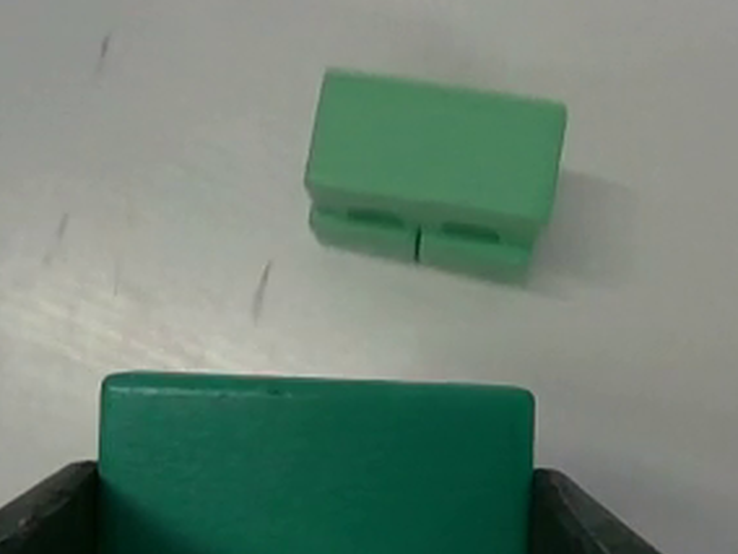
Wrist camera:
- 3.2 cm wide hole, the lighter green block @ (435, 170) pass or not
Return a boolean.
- False
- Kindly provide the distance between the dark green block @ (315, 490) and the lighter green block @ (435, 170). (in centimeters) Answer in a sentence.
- It comes to 12.3 cm.
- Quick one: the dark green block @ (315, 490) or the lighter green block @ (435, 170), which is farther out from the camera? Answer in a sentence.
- The farther one is the lighter green block.
